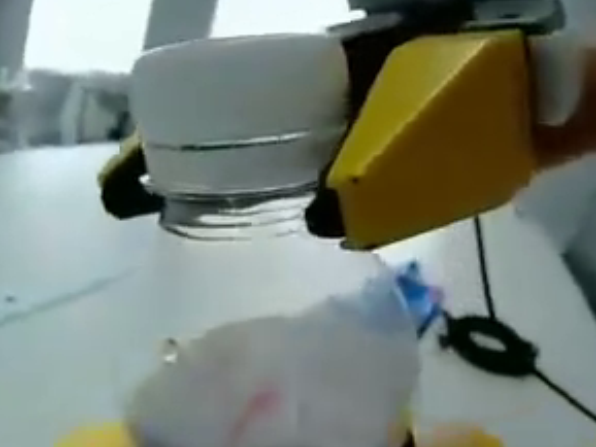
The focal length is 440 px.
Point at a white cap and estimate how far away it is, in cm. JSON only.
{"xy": [240, 116], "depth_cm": 6.5}
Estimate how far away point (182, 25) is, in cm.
283.3
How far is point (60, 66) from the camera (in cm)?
342.8
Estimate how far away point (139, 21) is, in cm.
298.8
